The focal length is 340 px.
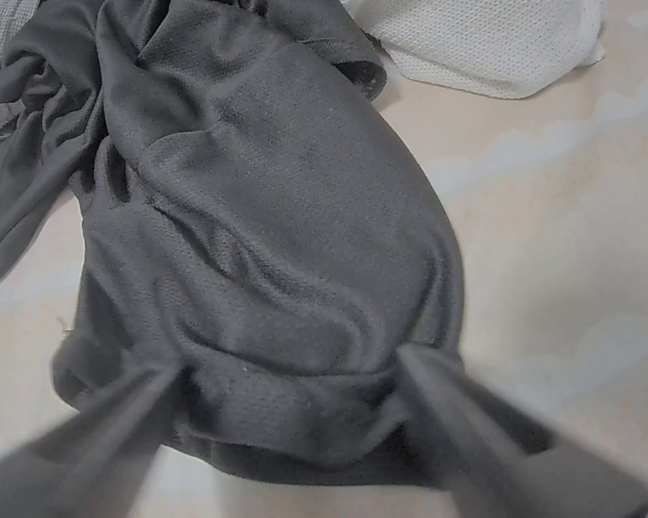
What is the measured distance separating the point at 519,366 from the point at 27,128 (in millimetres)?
284

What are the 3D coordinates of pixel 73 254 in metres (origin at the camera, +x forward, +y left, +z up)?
(0.135, 0.117, -0.003)

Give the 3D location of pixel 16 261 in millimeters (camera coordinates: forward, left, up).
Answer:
(142, 165, -10)

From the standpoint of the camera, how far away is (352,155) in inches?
4.32

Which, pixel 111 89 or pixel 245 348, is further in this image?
pixel 111 89

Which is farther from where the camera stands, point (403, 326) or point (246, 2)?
point (246, 2)

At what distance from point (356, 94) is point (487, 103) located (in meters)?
0.060

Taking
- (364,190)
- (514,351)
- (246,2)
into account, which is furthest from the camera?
(246,2)

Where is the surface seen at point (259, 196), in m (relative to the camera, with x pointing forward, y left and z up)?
(0.108, 0.021, 0.020)

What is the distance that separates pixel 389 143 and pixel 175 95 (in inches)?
3.68

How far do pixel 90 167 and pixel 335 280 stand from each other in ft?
0.498

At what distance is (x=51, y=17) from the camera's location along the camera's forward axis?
126mm

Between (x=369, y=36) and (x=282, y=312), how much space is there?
15.5 centimetres

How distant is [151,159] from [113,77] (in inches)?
2.20

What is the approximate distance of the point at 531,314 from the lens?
3.45 inches

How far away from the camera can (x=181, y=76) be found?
0.128m

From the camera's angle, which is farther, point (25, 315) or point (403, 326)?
point (25, 315)

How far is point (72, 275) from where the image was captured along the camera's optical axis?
0.422 ft

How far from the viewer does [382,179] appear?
0.350ft

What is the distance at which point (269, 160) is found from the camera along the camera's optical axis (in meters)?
0.111

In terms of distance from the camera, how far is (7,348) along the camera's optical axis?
11.4 centimetres

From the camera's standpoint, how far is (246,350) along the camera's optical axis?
95 mm

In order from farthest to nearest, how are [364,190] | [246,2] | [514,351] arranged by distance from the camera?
1. [246,2]
2. [364,190]
3. [514,351]
